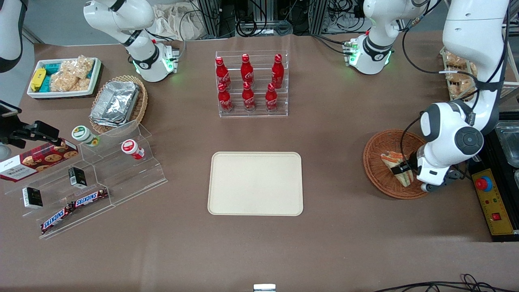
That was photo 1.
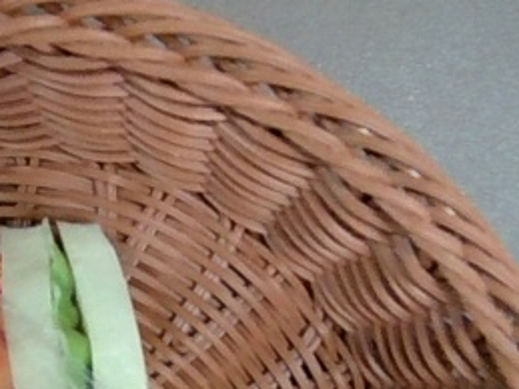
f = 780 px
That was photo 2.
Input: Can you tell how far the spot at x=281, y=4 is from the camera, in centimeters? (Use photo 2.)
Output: around 21.9 centimetres
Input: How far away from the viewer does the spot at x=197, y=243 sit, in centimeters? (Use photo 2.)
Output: around 20.6 centimetres
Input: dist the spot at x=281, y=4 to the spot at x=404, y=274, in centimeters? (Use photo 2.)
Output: around 8.1 centimetres
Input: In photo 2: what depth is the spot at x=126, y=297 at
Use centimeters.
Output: around 17.9 centimetres
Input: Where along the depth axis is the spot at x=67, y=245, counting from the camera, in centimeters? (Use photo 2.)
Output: around 18.5 centimetres
